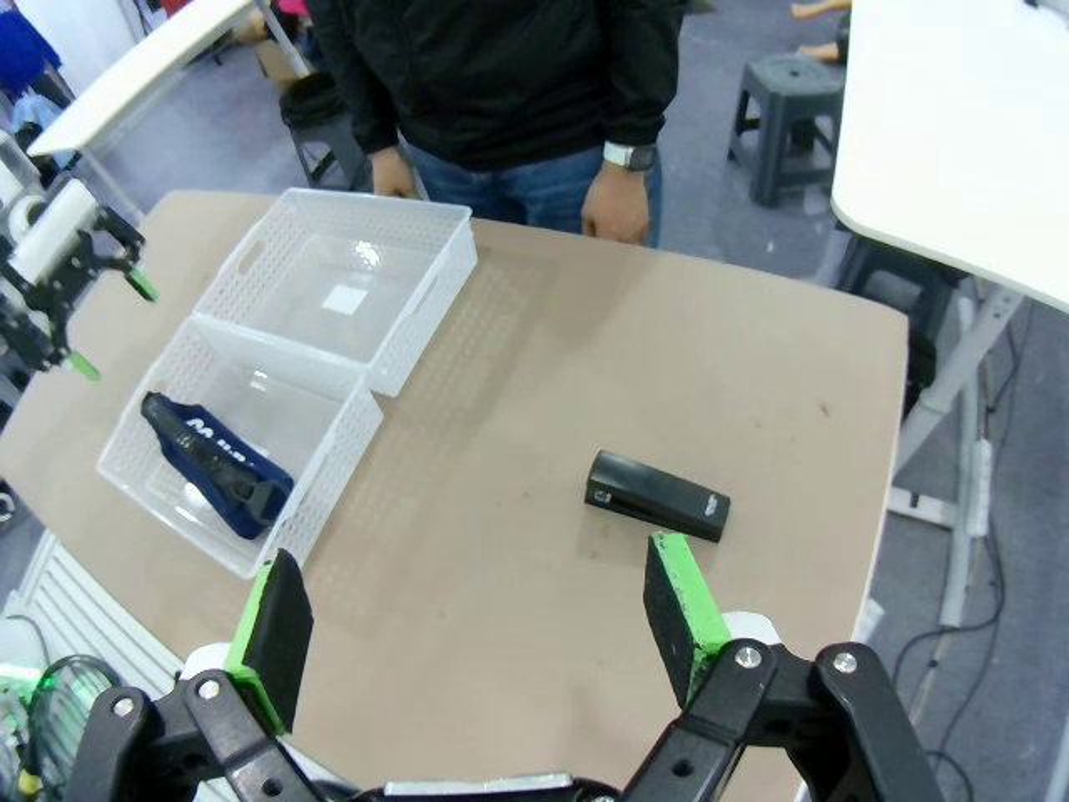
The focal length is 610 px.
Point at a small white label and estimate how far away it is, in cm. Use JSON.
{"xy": [343, 299], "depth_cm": 68.2}
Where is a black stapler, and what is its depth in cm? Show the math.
Pixel: (625, 485)
Edge pixels: (589, 474), (725, 520)
Size in pixels = sqrt((725 - 589)^2 + (520 - 474)^2) = 144 px
Real size ≈ 11.2 cm
Depth = focal length * real size / size in pixels = 610 * 11.2 / 144 = 47.4 cm
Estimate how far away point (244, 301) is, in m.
0.685
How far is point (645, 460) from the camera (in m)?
0.518
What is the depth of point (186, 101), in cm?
309.9
